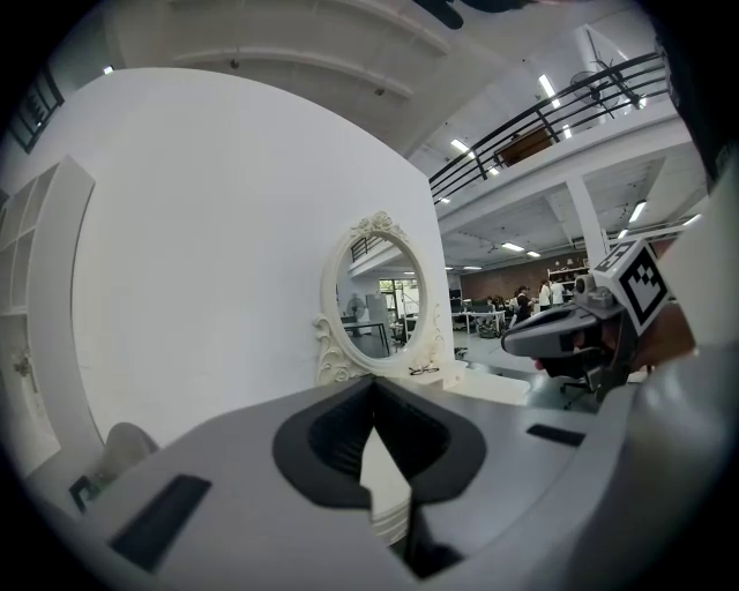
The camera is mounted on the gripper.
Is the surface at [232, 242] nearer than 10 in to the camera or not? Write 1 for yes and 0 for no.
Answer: 0
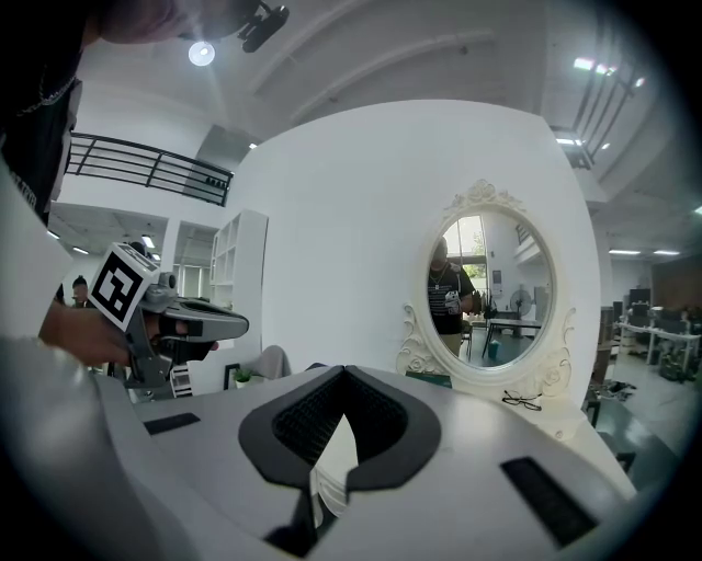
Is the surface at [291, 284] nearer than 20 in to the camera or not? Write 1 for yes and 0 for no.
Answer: 0
